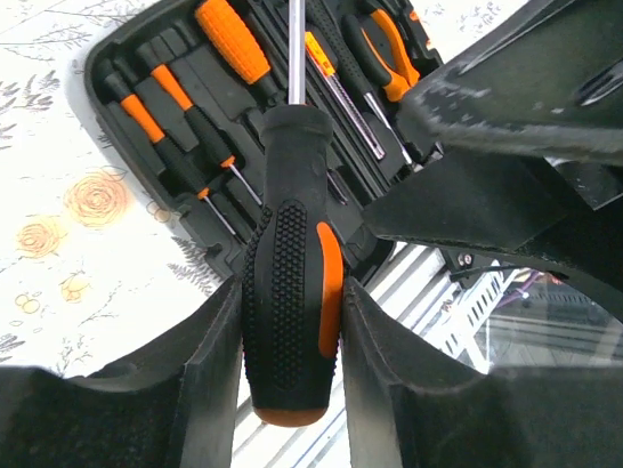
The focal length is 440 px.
Q: Depth to point (603, 38), please.
A: 9 centimetres.
Q: Please compute the straight-line distance between point (107, 323) and point (203, 441).
A: 23 centimetres.
Q: Is point (456, 316) nearer the camera than point (203, 441) is?
A: No.
